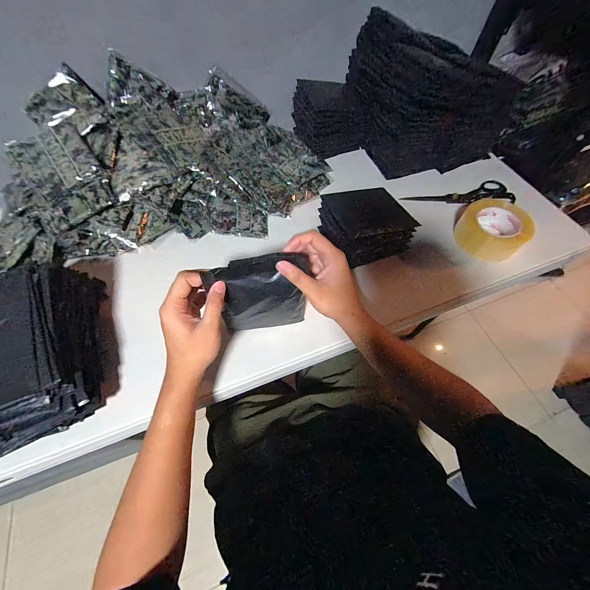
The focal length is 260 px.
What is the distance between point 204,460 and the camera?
54.9 centimetres

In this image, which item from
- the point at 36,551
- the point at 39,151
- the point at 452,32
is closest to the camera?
the point at 39,151

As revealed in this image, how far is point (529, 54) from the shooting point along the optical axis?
0.678m

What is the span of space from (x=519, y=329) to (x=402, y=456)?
3.777 feet

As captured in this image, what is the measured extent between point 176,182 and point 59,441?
54.2 centimetres

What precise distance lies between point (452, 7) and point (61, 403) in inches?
45.61

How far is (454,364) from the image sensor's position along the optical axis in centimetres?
130.8

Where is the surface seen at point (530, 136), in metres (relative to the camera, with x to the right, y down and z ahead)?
(0.648, -0.434, 0.712)

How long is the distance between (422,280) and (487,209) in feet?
0.693

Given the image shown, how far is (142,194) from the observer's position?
50.4 centimetres

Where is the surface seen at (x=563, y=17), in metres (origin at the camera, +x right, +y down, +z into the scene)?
(0.625, -0.646, 0.603)

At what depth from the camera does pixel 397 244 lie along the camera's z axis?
48.9cm

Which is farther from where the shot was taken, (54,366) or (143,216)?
(143,216)

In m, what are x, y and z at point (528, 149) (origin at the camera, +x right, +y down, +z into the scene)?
(0.652, -0.406, 0.723)

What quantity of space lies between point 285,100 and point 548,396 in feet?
4.806

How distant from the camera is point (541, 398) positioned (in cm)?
107.5

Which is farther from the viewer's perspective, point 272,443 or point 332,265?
point 272,443

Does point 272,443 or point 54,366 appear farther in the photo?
point 272,443

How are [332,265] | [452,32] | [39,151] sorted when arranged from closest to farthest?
[332,265] < [39,151] < [452,32]

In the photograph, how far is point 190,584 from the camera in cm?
40.0

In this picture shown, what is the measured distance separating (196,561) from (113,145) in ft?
2.447

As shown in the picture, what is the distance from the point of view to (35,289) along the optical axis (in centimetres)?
37.8

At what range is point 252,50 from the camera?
565 millimetres
